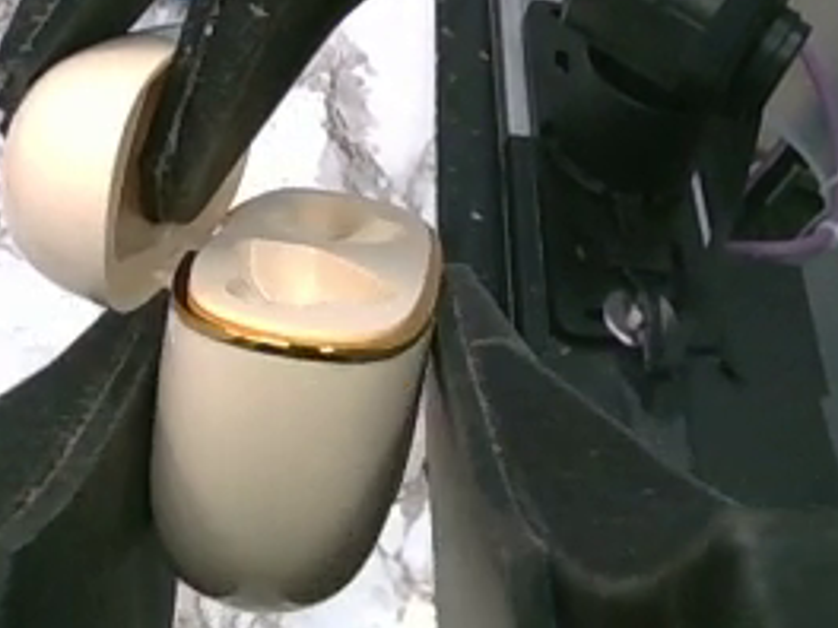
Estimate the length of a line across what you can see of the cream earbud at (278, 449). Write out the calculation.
Actual size ≈ 4.2 cm
Endpoints: (252, 607), (321, 191)
Size in pixels = sqrt((321 - 252)^2 + (607 - 191)^2) = 422 px
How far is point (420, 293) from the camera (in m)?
0.118
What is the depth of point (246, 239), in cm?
12.1
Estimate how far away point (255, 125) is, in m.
0.119
